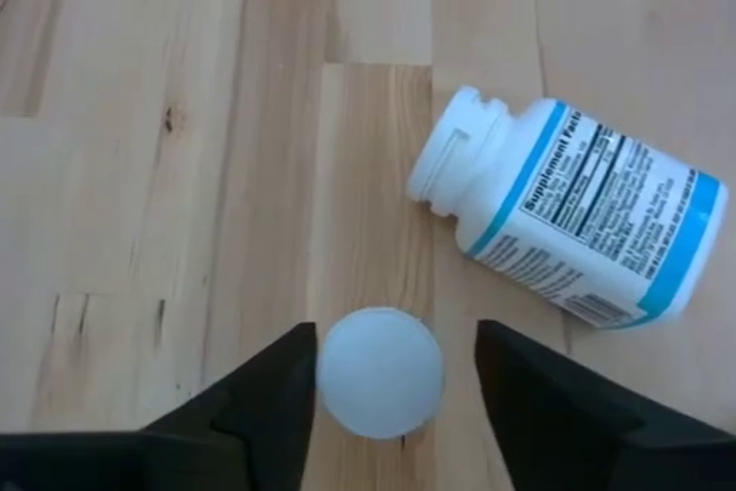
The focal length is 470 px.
Where would the small bottle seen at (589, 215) be in the camera's coordinate system (x right, y down, z forward)? Give x, y, z in millimetres.
Answer: (65, -13, 127)
